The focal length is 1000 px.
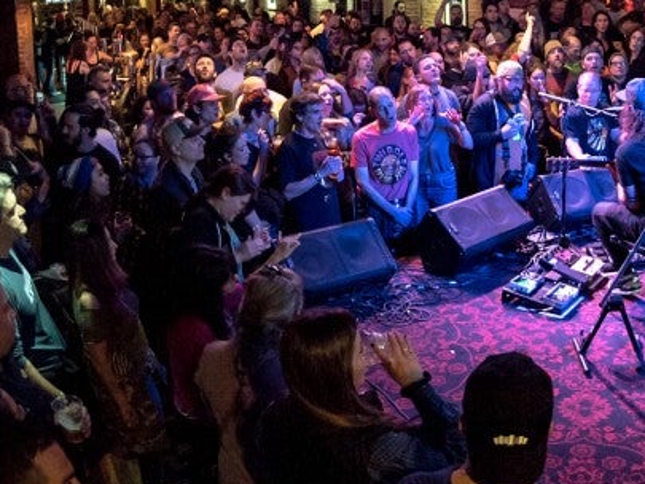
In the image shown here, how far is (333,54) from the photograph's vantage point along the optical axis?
15.2 m

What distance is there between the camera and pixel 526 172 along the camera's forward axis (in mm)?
9410

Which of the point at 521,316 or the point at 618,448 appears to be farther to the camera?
the point at 521,316

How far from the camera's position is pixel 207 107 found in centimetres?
746

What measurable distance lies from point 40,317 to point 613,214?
12.0 feet

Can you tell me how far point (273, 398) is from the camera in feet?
11.6

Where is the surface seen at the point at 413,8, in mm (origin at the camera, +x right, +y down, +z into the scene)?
(1873, -4797, 20421)

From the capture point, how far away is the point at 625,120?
628 centimetres

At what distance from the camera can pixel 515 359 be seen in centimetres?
256

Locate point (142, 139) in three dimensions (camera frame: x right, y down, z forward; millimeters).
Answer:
(-1327, -773, 7707)

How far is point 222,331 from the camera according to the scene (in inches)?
169

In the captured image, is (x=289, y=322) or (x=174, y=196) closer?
(x=289, y=322)

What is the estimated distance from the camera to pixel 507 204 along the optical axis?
28.3ft

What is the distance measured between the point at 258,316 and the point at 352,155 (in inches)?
186

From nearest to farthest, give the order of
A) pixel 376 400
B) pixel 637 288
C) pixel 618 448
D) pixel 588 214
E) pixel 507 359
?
pixel 507 359 → pixel 376 400 → pixel 618 448 → pixel 637 288 → pixel 588 214

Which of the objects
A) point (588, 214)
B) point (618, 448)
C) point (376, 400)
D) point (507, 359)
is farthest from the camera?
point (588, 214)

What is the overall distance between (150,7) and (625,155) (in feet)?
97.4

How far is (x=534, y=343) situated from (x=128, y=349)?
3.17 metres

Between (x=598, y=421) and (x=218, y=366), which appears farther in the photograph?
(x=598, y=421)

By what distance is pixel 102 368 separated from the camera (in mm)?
4510

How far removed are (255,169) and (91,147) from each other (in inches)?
51.6

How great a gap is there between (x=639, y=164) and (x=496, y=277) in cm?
223

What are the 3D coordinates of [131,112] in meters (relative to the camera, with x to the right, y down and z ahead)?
(-1.94, -1.34, 10.58)
